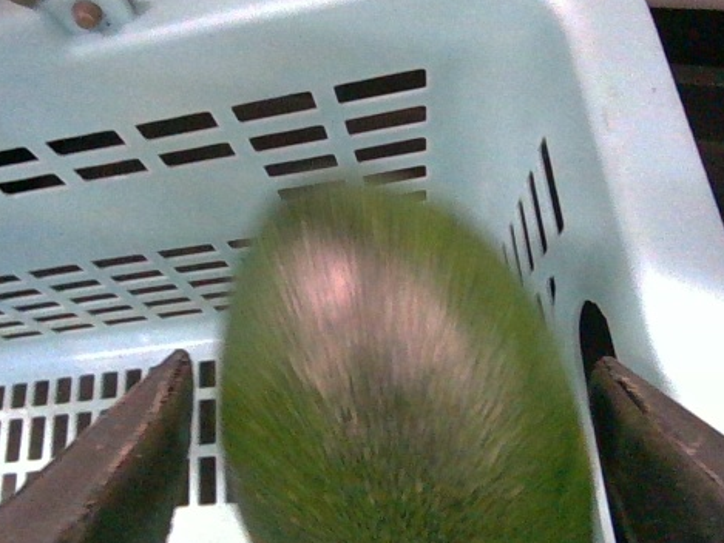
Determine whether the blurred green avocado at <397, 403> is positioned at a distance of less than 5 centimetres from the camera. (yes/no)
no
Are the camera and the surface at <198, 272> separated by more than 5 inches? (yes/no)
yes
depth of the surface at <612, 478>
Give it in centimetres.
9.6
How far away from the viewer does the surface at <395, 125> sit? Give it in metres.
0.191
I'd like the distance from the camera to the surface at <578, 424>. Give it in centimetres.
10.6
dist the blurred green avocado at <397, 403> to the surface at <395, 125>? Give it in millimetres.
118
